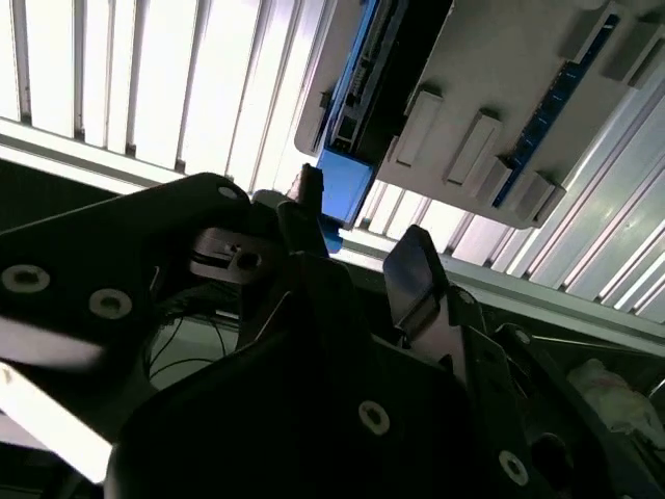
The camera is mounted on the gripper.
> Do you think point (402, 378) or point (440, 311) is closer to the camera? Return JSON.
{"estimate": "point (402, 378)"}
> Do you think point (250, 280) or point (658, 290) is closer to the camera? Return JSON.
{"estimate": "point (250, 280)"}
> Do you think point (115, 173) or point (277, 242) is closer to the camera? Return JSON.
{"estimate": "point (277, 242)"}
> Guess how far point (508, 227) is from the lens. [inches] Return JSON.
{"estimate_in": 13.7}
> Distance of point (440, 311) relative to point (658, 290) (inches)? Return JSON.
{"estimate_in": 14.9}
